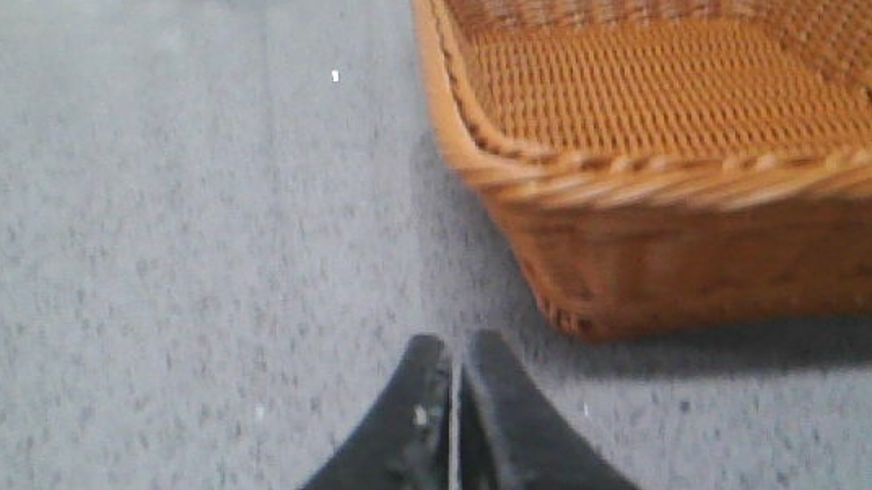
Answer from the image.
left or right the brown wicker basket seen at (703, 118): Right
fingertip plane to the brown wicker basket seen at (703, 118): 9.9 inches
